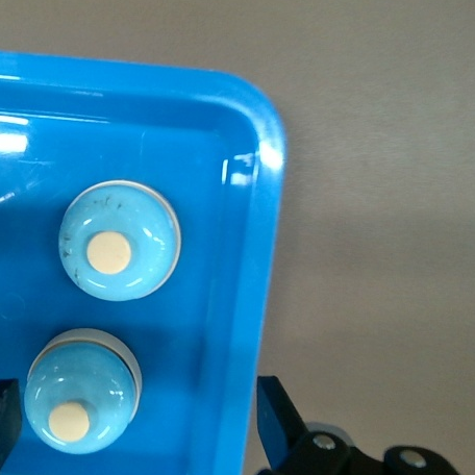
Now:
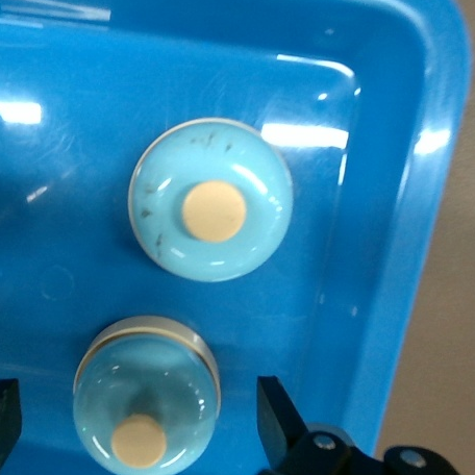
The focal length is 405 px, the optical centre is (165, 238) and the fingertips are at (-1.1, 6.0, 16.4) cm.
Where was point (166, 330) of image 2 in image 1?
[92, 338]
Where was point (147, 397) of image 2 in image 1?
[76, 388]
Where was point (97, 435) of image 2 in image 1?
[40, 419]
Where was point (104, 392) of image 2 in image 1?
[45, 386]
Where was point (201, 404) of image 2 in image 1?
[118, 392]
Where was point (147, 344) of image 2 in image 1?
[77, 349]
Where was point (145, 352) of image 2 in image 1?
[75, 356]
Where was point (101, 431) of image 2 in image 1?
[43, 416]
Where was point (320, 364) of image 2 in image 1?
[210, 355]
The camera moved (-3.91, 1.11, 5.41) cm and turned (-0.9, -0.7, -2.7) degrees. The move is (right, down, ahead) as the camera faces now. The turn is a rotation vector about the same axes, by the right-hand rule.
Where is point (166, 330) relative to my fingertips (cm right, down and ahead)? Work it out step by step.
Same point in image 1: (92, 338)
Lens distortion: small
Without the rotation = (92, 338) rotated by (0.9, 0.7, 2.7) degrees = (93, 328)
Parallax in x = 93 − 166 = -73 px
Pixels from centre = 93 − 165 = -72 px
Depth = (focal length × move right − pixels from centre × move ahead) / parallax = (405 × (-3.91) − (-72) × 5.41) / (-73) = (-1583.55 − (-389.52)) / (-73) = -1194.03 / (-73) = 16.4 cm
Right of the camera = (x − centre x) × depth / focal length = (166 − 165) × 16.4 / 405 = 0.0 cm
Down from the camera = (y − centre y) × depth / focal length = (330 − 238) × 16.4 / 405 = 3.7 cm
From the fingertips = (right, down, depth) − fingertips = (0.0, 3.7, 16.4) − (-1.1, 6.0, 16.4) = (1.1, -2.3, 0.0) cm
If I closed now, would that point be between the fingertips? no
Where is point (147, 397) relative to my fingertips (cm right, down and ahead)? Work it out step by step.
Same point in image 1: (76, 388)
Lens distortion: small
Without the rotation = (76, 388) rotated by (0.9, 0.7, 2.7) degrees = (75, 376)
Parallax in x = 75 − 147 = -72 px
Pixels from centre = 75 − 165 = -90 px
Depth = (focal length × move right − pixels from centre × move ahead) / parallax = (405 × (-3.91) − (-90) × 5.41) / (-72) = (-1583.55 − (-486.9)) / (-72) = -1096.65 / (-72) = 15.2 cm
Right of the camera = (x − centre x) × depth / focal length = (147 − 165) × 15.2 / 405 = -0.7 cm
Down from the camera = (y − centre y) × depth / focal length = (397 − 238) × 15.2 / 405 = 6.0 cm
From the fingertips = (right, down, depth) − fingertips = (-0.7, 6.0, 15.2) − (-1.1, 6.0, 16.4) = (0.4, 0.0, -1.2) cm
If I closed now, would that point be between the fingertips? yes
